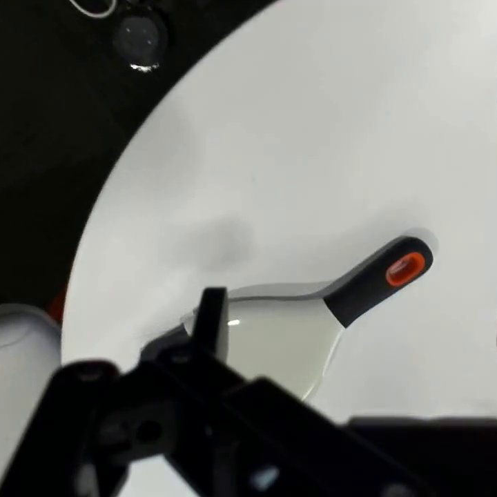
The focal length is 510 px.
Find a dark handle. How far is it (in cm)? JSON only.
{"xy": [400, 263], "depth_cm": 43.1}
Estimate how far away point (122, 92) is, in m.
1.14
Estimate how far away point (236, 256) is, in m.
0.47
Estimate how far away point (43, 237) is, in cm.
126.4
